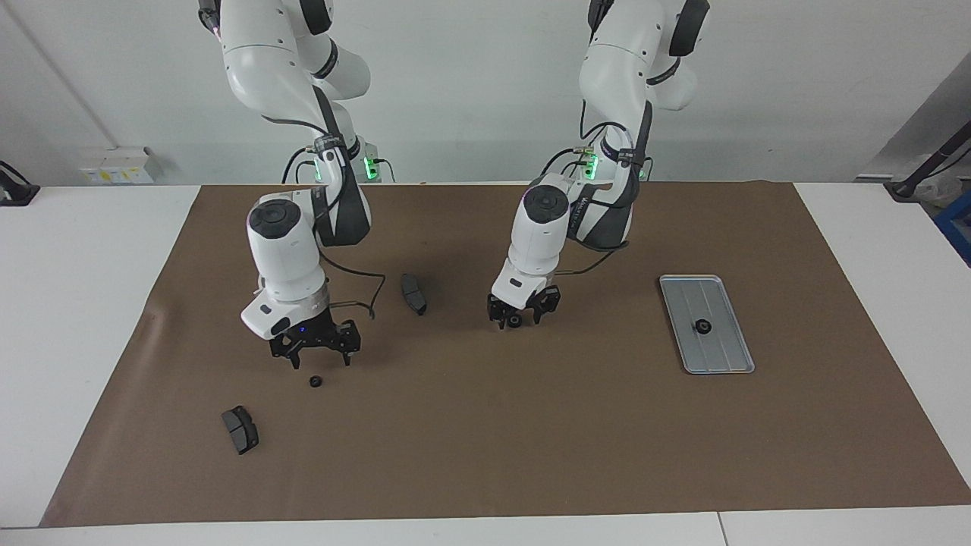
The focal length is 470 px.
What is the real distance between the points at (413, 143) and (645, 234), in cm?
112.2
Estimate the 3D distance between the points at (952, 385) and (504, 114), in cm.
150.2
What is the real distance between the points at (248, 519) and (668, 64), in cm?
121.4
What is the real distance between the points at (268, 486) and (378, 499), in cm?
19.4
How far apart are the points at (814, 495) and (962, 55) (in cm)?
188.3
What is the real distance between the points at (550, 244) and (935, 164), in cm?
118.2
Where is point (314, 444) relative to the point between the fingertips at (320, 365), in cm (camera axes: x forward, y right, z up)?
-4.0, 0.3, -13.6
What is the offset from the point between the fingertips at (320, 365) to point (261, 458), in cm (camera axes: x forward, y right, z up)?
-5.5, -8.5, -15.5
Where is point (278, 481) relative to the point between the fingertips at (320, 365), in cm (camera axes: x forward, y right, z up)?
-7.7, -4.5, -18.5
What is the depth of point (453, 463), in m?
0.827
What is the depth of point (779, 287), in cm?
107.0
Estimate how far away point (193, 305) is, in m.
1.007
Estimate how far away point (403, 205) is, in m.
1.202
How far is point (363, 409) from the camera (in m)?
0.880
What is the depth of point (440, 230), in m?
1.152
